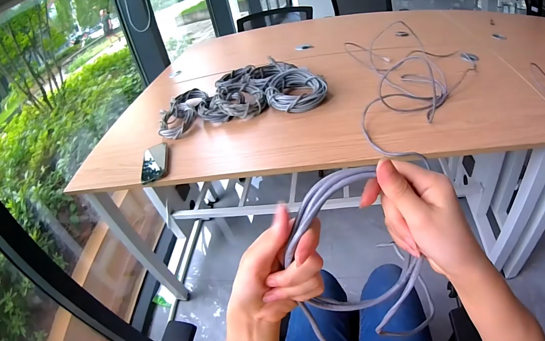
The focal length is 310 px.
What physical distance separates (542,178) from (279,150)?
0.72 metres

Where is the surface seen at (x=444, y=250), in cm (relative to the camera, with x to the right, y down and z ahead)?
(12.5, 5.9, 19.9)

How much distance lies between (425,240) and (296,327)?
0.47m

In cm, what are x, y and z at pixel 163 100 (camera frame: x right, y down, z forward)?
(-49.1, -30.5, 131.3)

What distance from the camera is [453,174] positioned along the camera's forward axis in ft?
4.32

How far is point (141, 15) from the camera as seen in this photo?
1.30m

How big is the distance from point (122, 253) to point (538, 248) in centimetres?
191.6

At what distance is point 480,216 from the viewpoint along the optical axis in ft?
3.43

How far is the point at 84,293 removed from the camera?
87.9 centimetres

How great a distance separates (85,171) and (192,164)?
39.9 centimetres

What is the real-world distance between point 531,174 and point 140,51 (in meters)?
1.69

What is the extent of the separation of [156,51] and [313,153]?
3.950ft

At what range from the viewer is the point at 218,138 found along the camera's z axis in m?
0.79

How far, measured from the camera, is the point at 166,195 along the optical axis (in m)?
1.23

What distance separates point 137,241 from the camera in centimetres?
106.3

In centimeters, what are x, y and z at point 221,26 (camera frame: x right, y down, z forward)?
(-48.4, -125.3, 251.4)

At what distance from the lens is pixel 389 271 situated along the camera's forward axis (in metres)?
0.62

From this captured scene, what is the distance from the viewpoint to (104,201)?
902 mm
